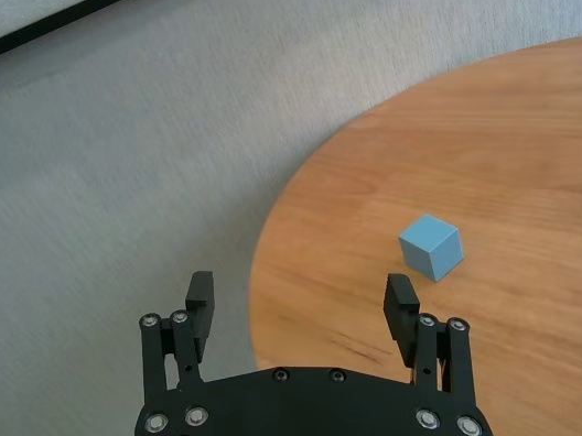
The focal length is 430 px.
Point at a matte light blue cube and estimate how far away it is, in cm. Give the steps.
Location: (430, 243)
Opposite edges: (411, 225), (453, 267)
Span in pixels = √((453 - 411)² + (267 - 225)²) = 59 px
Real span ≈ 4.2 cm
Distance from the camera = focal length · real span / span in pixels = 430 · 4.2 / 59 = 30.6 cm
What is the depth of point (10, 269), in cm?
48.9
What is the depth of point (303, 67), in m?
0.518
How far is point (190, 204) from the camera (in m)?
0.535
